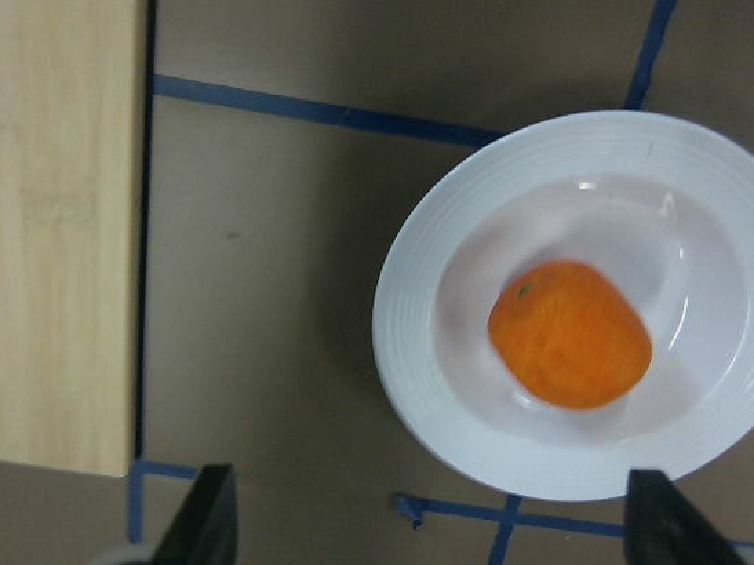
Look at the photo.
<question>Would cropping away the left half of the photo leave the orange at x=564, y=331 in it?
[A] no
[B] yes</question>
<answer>B</answer>
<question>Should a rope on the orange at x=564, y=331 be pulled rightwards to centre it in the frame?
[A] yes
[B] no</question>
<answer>B</answer>
